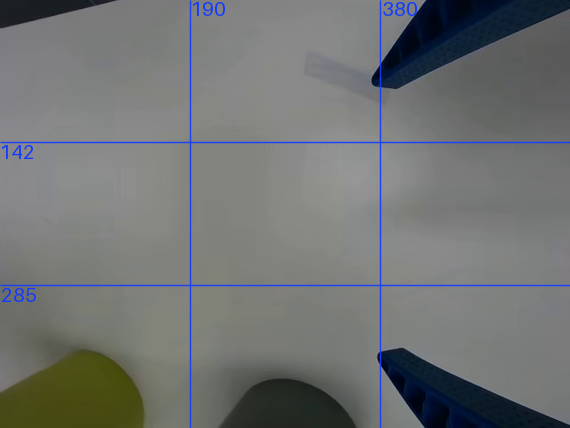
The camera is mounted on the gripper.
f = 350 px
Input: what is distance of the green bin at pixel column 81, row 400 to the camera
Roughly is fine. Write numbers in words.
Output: forty-two centimetres
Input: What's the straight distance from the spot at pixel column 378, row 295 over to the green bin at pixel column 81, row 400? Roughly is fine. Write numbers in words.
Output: thirty-eight centimetres
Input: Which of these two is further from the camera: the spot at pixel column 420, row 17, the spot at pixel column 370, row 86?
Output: the spot at pixel column 370, row 86
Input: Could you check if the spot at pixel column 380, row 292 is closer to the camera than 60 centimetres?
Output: yes
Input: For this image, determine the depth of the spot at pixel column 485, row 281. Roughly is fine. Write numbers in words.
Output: thirty-two centimetres
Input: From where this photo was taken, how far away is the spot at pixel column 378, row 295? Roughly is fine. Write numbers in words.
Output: thirty-six centimetres
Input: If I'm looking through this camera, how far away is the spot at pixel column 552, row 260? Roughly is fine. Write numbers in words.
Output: thirty centimetres
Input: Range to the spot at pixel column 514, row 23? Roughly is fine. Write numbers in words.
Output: ten centimetres
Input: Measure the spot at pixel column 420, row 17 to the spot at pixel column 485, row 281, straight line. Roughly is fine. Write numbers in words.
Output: twenty-eight centimetres
